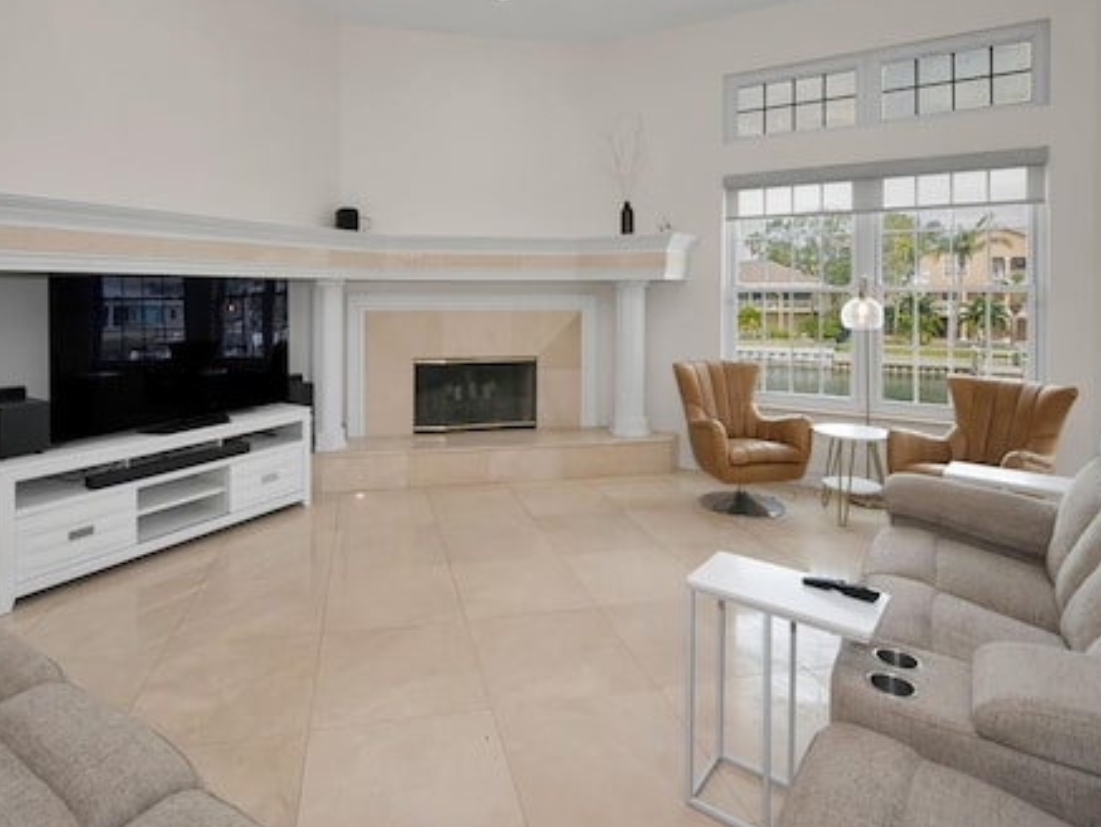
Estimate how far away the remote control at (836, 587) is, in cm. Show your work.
Edges: (803, 576), (880, 598)
Physical size across the line of sight ≈ 20.7 cm
Size in the image = √((880 - 803)² + (598 - 576)²) = 80 px
Focal length ≈ 670 px
Distance = focal length × physical size / size in the image = 670 × 20.7 / 80 = 173.4 cm
